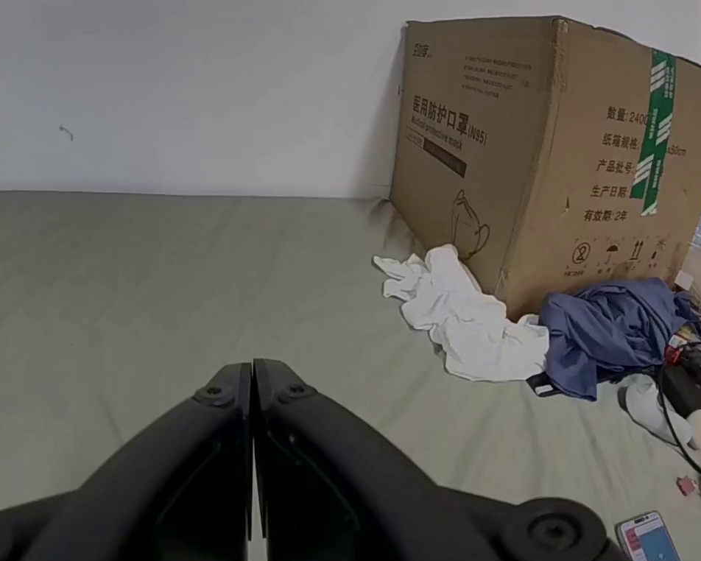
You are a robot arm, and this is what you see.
> The spot at (108, 118) — depth?
Roughly 90.2 centimetres from the viewpoint.
> How far away from the viewer does the spot at (300, 40) sit?
About 91.6 centimetres from the camera.
> How far from the camera would you say the spot at (93, 337) is?
It's about 52.8 centimetres away.
> Say the depth of the spot at (335, 8).
89.2 centimetres or so.
> Range to the spot at (70, 228)?
78.0 centimetres.
> What's the distance between the spot at (300, 40) and the spot at (308, 286)?
My estimate is 63.1 centimetres.
> So how far away from us is the spot at (305, 272) in this picture?
Approximately 78.3 centimetres.
